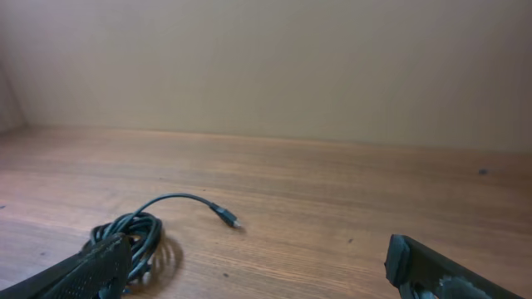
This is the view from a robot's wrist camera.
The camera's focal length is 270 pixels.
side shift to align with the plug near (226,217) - Left 52 millimeters.
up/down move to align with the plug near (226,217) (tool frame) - Down 169 millimeters.
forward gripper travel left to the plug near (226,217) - 227 millimeters.
